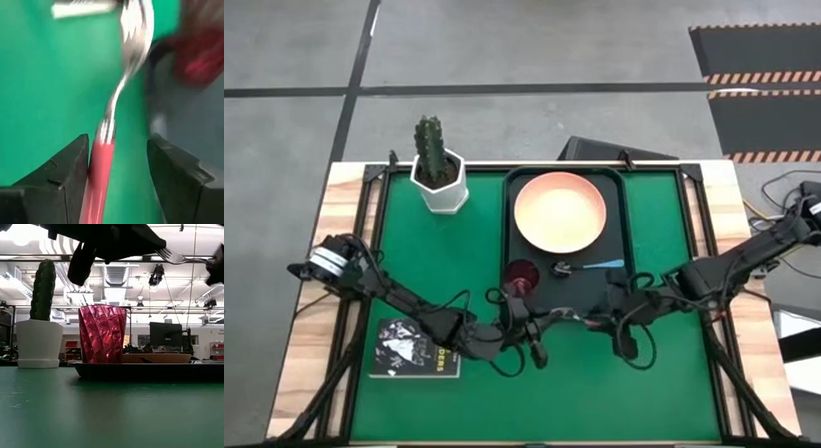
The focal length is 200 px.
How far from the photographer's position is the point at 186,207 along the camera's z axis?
0.07 meters

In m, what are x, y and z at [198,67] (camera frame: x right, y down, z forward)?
(0.105, -0.055, 0.251)

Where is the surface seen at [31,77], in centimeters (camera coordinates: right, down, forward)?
(-13.1, -5.6, 32.3)

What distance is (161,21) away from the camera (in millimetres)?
349

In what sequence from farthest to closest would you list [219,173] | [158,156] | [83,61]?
1. [83,61]
2. [158,156]
3. [219,173]

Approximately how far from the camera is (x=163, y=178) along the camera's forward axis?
3.34 inches

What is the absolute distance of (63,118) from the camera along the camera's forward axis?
28.3 centimetres

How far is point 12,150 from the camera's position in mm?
269

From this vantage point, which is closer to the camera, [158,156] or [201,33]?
[158,156]

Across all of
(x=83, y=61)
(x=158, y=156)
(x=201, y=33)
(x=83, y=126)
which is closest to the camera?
(x=158, y=156)

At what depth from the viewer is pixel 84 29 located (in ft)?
1.18

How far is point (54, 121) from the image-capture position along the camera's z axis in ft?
0.93

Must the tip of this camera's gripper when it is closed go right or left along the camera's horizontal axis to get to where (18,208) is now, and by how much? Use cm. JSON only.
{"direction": "left", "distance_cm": 2.2}

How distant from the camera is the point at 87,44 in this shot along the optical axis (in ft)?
1.12

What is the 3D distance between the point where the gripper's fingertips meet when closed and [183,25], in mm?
169

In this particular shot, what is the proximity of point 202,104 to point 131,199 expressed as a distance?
5.94 inches

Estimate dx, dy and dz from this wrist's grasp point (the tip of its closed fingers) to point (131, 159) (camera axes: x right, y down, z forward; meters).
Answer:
(0.017, 0.039, 0.140)

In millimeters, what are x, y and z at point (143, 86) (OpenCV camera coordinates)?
(40, -33, 266)

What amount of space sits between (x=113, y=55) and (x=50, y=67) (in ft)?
0.35

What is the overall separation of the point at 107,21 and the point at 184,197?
13.90 inches

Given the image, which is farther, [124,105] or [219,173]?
[124,105]

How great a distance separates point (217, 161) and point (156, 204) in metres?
0.09

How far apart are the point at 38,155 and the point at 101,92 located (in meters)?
0.12

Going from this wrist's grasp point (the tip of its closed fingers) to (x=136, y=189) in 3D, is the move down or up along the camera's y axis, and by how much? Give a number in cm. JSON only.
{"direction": "down", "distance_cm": 7.1}

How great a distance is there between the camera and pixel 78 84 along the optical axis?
0.31 meters

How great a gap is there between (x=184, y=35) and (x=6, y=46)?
1.019ft

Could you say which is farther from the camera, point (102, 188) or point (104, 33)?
point (104, 33)
